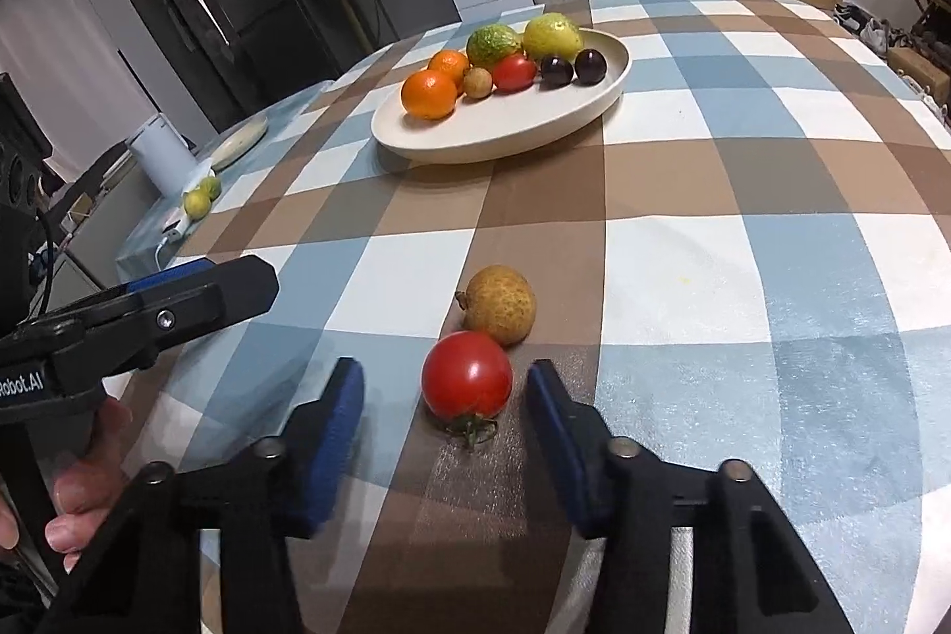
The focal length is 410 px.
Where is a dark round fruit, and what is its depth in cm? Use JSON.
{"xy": [590, 63], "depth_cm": 23.8}
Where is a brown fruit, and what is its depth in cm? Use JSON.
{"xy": [498, 304], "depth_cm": 13.4}
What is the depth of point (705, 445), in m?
0.094
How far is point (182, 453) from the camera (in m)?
0.171
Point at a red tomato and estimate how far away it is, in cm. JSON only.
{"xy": [517, 69], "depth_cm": 26.4}
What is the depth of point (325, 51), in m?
1.773
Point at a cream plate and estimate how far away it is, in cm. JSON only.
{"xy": [481, 141], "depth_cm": 20.0}
